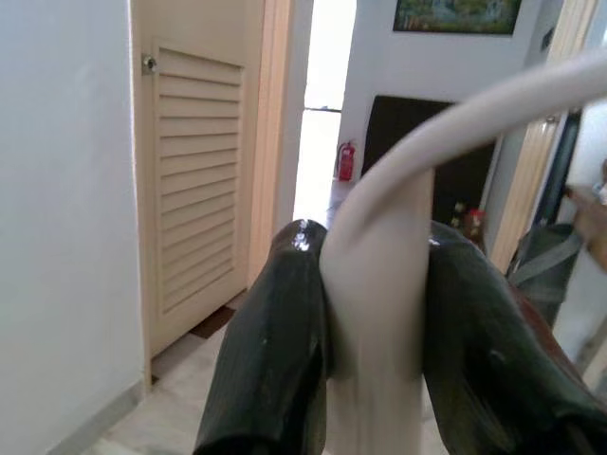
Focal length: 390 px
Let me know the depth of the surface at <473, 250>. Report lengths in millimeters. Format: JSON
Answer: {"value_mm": 75}
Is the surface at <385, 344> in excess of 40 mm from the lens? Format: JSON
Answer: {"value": true}
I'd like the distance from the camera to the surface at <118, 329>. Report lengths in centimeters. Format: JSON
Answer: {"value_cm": 88.6}
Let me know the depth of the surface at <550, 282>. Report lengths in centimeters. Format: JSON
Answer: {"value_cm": 89.0}
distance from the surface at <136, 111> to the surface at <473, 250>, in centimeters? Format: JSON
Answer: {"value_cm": 87.8}
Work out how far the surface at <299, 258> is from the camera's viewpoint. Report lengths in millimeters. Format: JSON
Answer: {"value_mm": 70}
